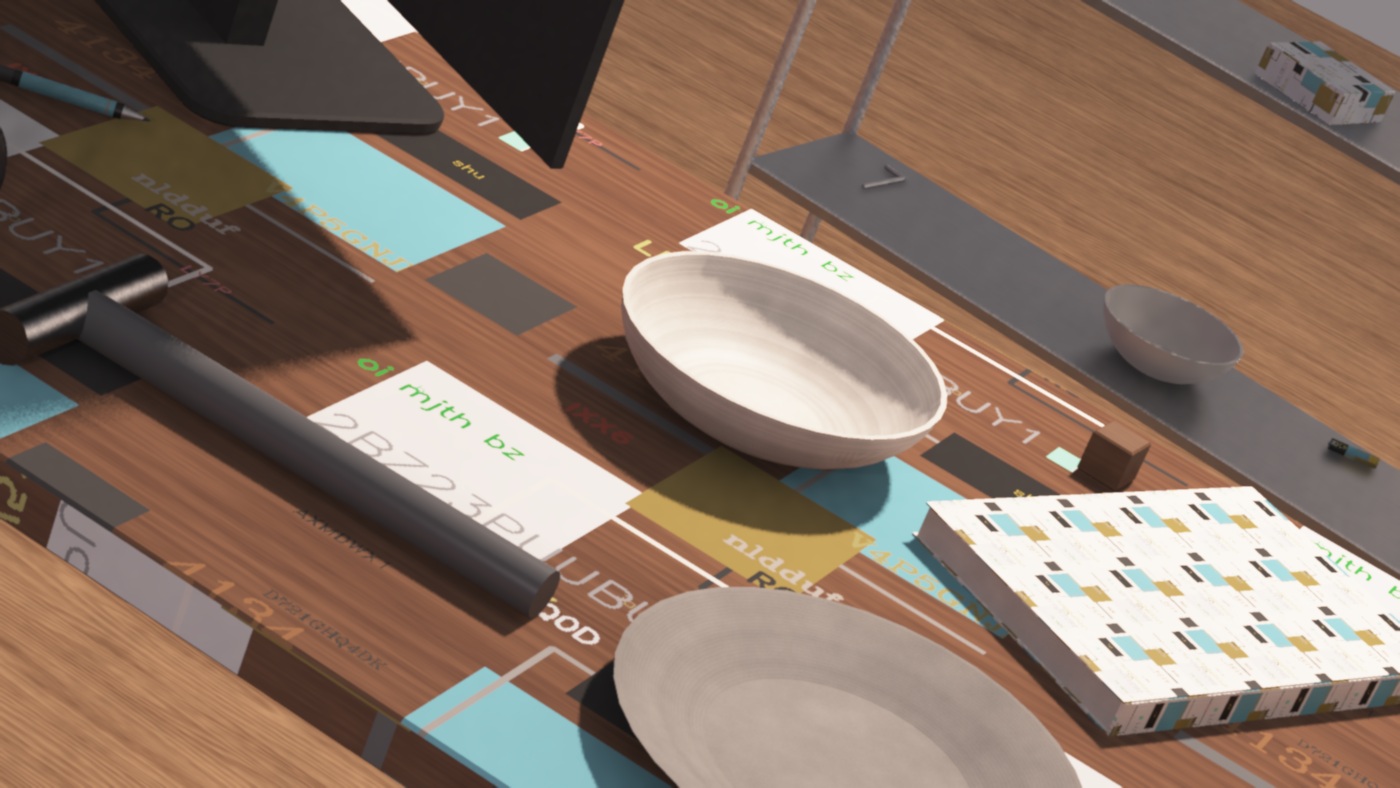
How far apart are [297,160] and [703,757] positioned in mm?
530

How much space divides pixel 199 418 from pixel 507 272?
288mm

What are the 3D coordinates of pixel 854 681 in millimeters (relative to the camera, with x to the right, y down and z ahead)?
(72, 134, 1529)

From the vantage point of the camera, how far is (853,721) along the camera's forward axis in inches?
59.18

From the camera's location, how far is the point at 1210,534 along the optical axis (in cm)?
176.1

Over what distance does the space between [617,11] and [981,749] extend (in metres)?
0.420

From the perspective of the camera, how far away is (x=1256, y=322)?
15.149 ft

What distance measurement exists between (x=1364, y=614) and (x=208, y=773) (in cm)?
140.0

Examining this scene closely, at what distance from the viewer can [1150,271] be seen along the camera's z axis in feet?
15.237

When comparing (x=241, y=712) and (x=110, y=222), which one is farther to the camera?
(x=241, y=712)

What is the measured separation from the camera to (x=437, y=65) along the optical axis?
1996mm

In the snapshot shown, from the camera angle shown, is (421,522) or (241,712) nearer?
(421,522)

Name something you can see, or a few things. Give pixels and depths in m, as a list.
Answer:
- bowl (778,361): 1.787 m
- book (1172,605): 1.675 m

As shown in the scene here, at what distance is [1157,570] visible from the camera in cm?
170.3

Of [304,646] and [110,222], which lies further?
[110,222]

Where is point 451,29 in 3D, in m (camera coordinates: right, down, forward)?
(-0.133, -0.195, 1.760)

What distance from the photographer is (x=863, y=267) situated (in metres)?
4.311

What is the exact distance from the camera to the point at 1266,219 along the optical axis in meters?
4.985
